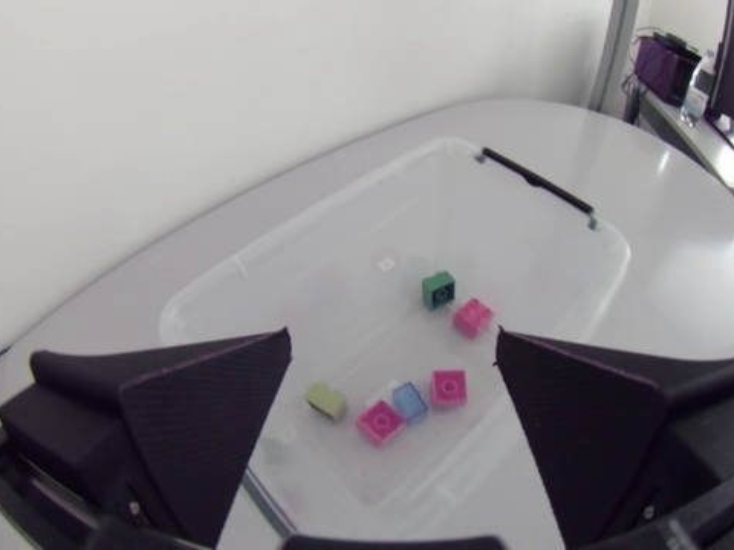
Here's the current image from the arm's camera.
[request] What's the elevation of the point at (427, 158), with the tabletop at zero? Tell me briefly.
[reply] It's 16.5 cm up.
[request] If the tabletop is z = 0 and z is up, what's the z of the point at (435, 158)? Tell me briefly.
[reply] Its height is 16.2 cm.
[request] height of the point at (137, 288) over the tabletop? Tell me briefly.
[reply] It's 0.0 cm up.
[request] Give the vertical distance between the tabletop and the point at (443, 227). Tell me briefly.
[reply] It's 8.2 cm up.
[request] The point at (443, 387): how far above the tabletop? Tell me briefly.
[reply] It's 2.6 cm up.
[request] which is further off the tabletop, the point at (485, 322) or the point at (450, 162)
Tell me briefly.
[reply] The point at (450, 162) is higher.
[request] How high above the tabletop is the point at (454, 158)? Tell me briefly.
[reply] Its height is 16.2 cm.
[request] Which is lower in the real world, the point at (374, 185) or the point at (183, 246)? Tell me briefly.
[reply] It's the point at (183, 246).
